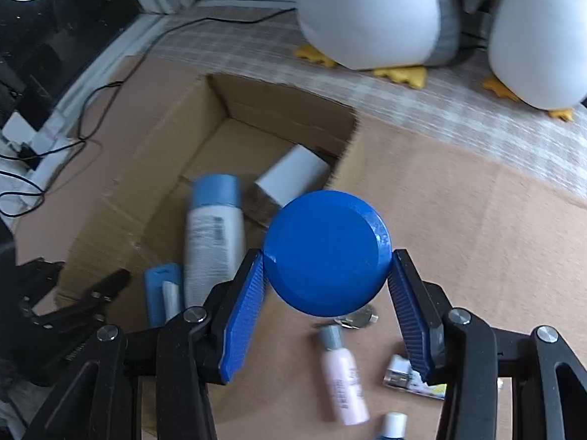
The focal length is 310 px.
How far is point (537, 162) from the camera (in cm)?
23.3
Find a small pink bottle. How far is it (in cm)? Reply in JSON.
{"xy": [339, 367], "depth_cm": 16.9}
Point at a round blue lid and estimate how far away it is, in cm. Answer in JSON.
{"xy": [325, 246], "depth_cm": 11.1}
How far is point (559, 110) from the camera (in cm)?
24.6
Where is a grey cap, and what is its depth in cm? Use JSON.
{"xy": [331, 331], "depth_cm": 18.5}
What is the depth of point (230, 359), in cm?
6.5
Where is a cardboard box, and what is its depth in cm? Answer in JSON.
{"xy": [231, 124], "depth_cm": 29.9}
